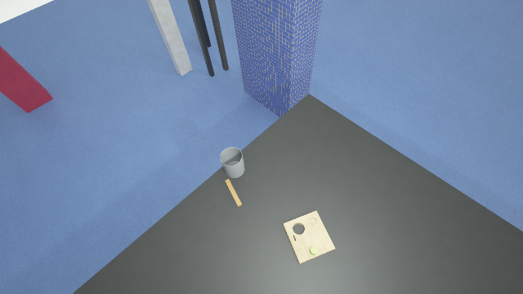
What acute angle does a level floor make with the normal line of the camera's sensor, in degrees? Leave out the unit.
58

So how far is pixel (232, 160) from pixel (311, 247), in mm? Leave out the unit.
443

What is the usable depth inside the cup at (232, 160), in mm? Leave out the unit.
102

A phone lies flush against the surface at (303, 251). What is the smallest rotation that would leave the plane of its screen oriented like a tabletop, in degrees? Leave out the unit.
0

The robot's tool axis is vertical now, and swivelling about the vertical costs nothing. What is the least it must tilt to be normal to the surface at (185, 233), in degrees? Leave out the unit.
0

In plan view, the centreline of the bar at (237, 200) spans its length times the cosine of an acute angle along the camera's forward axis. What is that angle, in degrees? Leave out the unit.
24

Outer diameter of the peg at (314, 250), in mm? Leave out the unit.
22

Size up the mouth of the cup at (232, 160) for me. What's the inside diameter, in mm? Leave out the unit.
79

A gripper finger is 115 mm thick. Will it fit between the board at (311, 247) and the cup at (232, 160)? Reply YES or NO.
YES

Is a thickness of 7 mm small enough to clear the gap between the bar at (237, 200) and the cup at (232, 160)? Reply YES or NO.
YES

